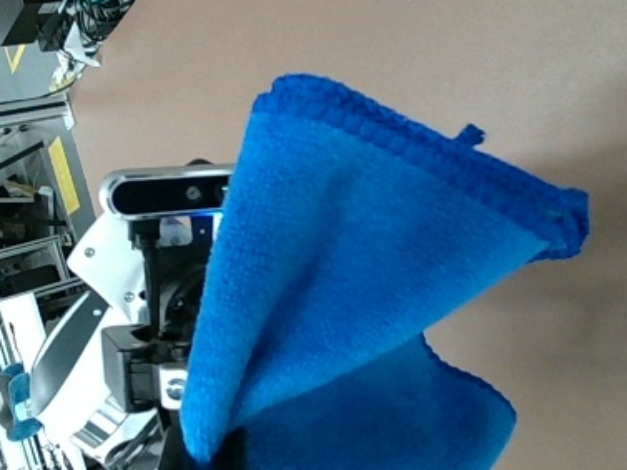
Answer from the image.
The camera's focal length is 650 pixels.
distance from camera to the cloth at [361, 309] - 17.8cm
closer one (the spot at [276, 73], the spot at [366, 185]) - the spot at [366, 185]
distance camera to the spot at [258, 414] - 17.6cm
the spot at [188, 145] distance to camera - 87.6cm
